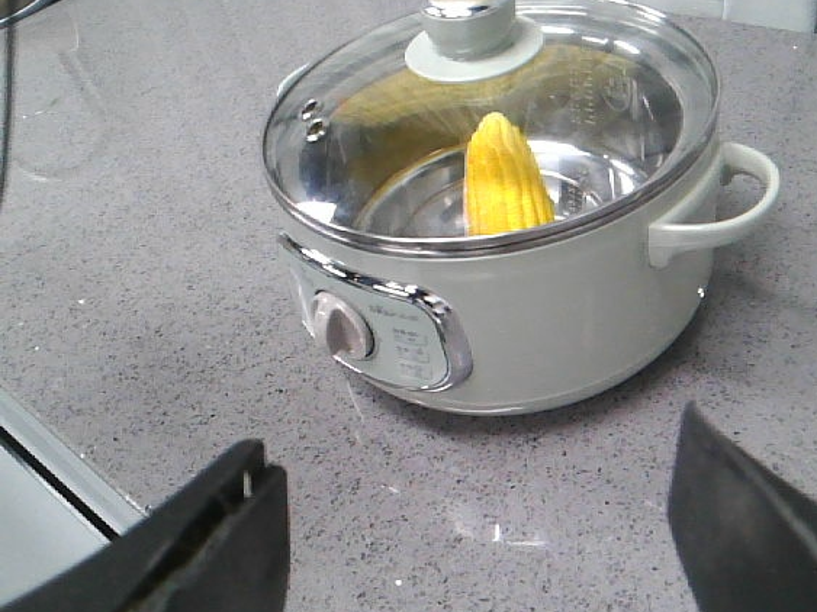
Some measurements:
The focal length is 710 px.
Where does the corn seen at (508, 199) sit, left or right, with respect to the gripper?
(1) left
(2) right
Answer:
2
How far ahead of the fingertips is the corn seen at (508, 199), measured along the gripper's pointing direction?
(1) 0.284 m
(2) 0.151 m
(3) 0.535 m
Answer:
1
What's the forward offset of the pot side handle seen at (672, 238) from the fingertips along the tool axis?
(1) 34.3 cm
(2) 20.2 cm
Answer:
2
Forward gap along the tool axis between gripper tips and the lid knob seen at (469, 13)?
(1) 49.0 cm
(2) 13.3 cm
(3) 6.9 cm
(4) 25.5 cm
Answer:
4
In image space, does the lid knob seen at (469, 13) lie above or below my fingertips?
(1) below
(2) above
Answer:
2
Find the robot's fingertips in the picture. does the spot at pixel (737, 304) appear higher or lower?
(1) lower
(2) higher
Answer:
2
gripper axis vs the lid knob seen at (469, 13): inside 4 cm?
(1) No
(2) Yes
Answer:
1
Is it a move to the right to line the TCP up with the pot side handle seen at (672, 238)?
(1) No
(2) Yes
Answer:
2
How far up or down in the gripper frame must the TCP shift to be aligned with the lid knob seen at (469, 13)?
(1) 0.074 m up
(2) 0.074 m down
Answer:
1
